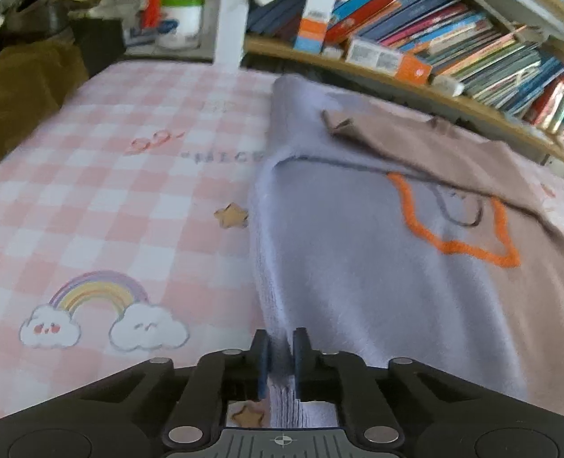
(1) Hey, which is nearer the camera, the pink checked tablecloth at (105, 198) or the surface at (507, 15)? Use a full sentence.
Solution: Of the pink checked tablecloth at (105, 198) and the surface at (507, 15), the one in front from the camera's view is the pink checked tablecloth at (105, 198).
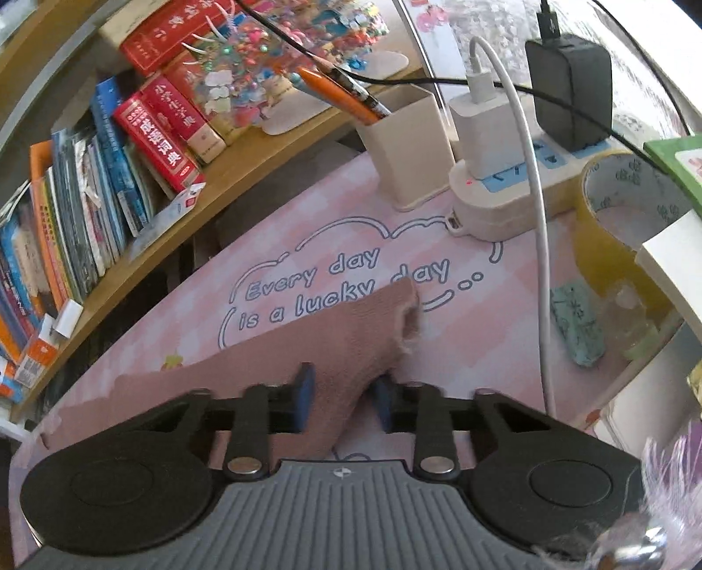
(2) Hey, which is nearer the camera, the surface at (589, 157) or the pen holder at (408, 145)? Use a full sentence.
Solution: Of the surface at (589, 157) and the pen holder at (408, 145), the one in front from the camera's view is the surface at (589, 157).
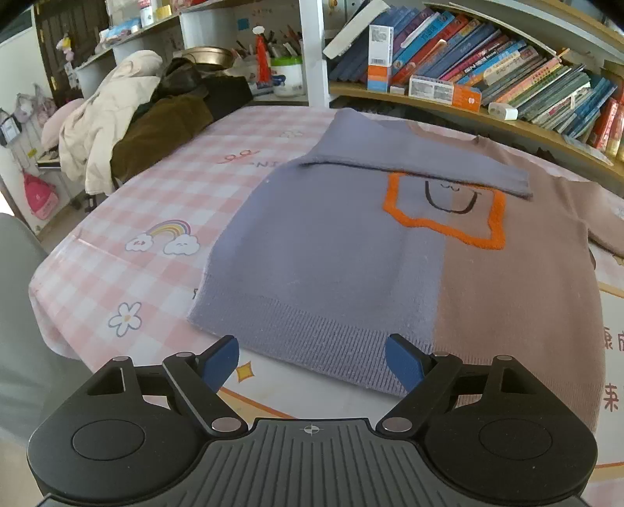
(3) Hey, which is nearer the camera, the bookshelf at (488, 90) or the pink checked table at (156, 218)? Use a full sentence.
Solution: Of the bookshelf at (488, 90) and the pink checked table at (156, 218), the one in front from the camera's view is the pink checked table.
